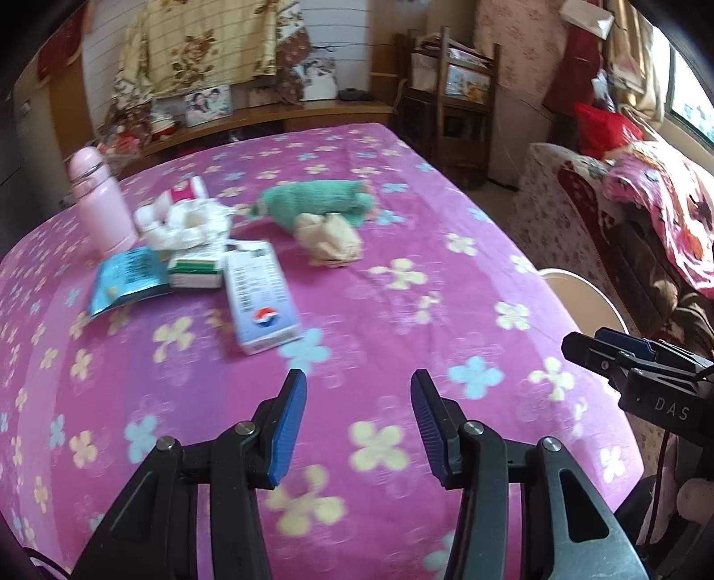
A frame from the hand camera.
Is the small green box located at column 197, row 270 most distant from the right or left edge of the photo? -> Right
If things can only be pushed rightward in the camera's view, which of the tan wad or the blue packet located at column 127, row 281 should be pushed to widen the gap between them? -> The tan wad
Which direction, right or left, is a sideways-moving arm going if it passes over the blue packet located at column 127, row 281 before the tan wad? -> Right
